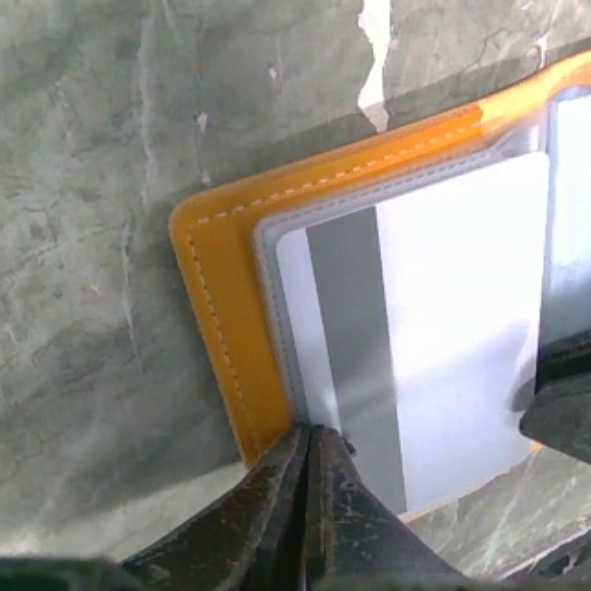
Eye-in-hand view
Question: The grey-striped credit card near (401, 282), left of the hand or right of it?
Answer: right

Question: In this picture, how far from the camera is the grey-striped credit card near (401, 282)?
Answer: 5.3 in

